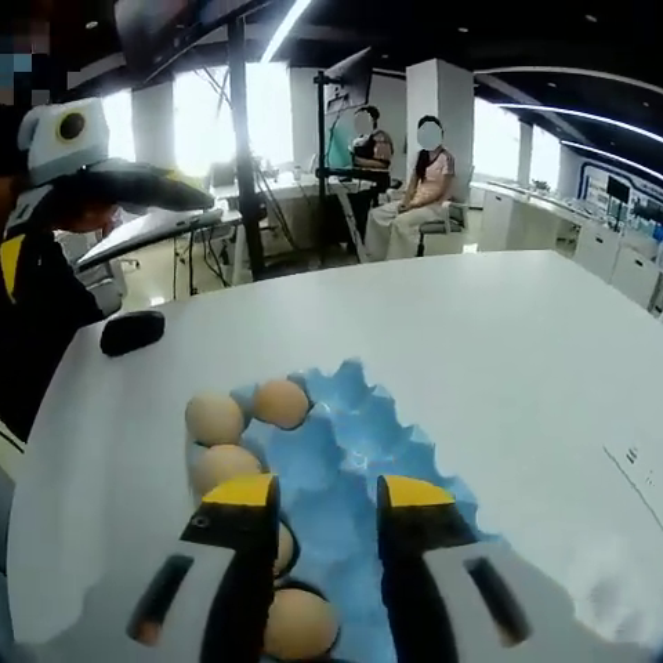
**Set the gripper width for the egg: how wide is it? (Unit: centimeters) Number only.**
3.8

**At what distance from the camera does the egg appear? (Unit: centimeters) Number only.**
18.4

